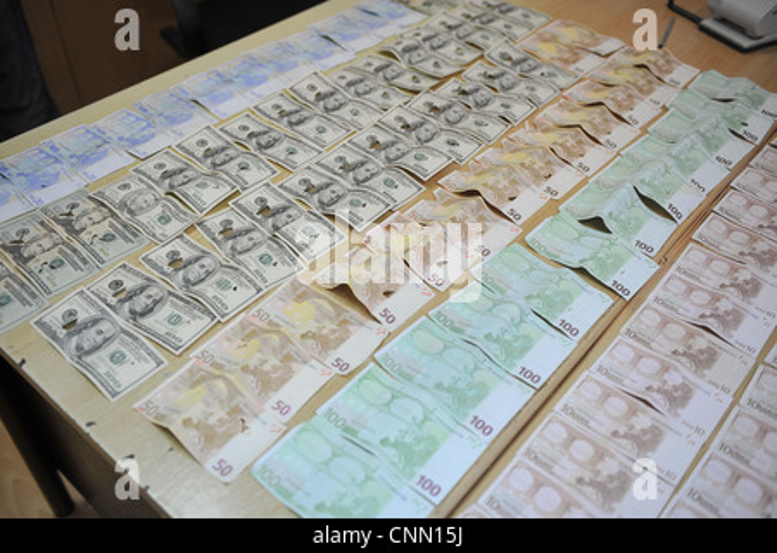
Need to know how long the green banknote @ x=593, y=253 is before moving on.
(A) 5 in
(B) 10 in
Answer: A
